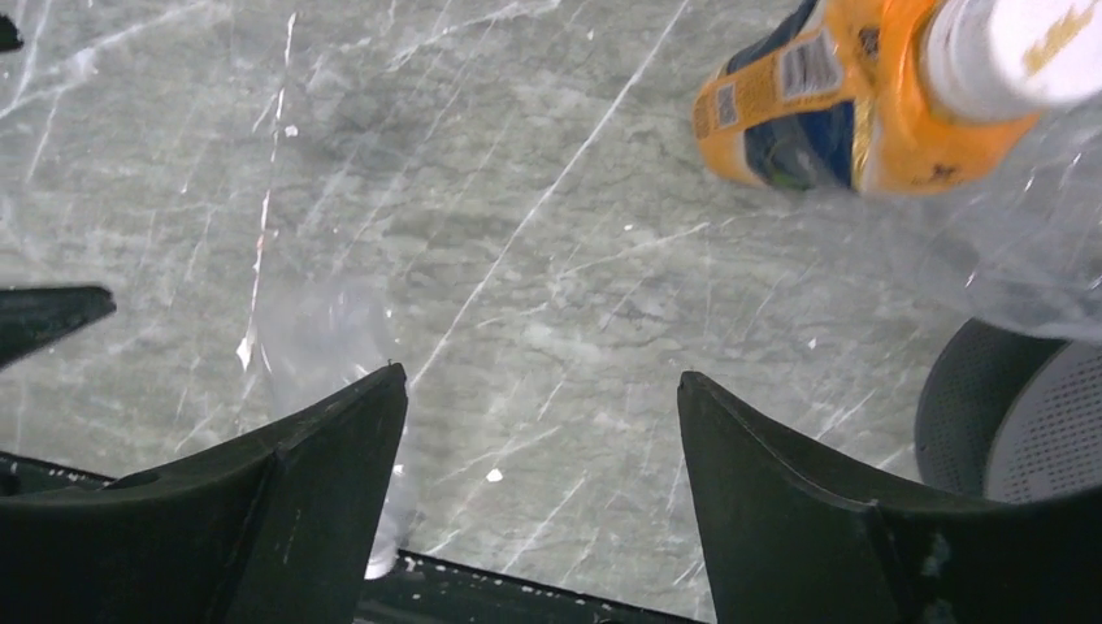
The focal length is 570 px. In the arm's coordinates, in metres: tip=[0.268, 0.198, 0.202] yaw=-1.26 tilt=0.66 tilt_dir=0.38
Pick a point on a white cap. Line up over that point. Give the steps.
White cap: at (1011, 55)
Where the gripper would land: (571, 271)
Offset right in the image ≈ 0.094 m
Offset up in the image ≈ 0.075 m
Image right, in the arm's axes = (cos(yaw), sin(yaw)) = (cos(-1.26), sin(-1.26)) = (0.306, -0.952)
Image up, in the arm's axes = (-sin(yaw), cos(yaw)) = (0.952, 0.306)
Move = offset right × image right + offset up × image up = 0.094 × (0.306, -0.952) + 0.075 × (0.952, 0.306) = (0.100, -0.067) m
Target = tip + move = (0.268, 0.198) + (0.100, -0.067) = (0.368, 0.131) m
Length of the move = √(0.100² + (-0.067)²) = 0.120 m
Lined up before moving (within 0.02 m)? 0.120 ≥ 0.02, so no
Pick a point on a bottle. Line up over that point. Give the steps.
Bottle: at (889, 94)
Where the gripper would land: (571, 271)
Offset right in the image ≈ 0.086 m
Offset up in the image ≈ 0.072 m
Image right, in the arm's axes = (cos(yaw), sin(yaw)) = (cos(-1.26), sin(-1.26)) = (0.306, -0.952)
Image up, in the arm's axes = (-sin(yaw), cos(yaw)) = (0.952, 0.306)
Move = offset right × image right + offset up × image up = 0.086 × (0.306, -0.952) + 0.072 × (0.952, 0.306) = (0.095, -0.060) m
Target = tip + move = (0.268, 0.198) + (0.095, -0.060) = (0.363, 0.138) m
Length of the move = √(0.095² + (-0.060)²) = 0.112 m
Lined up before moving (within 0.02 m)? 0.112 ≥ 0.02, so no
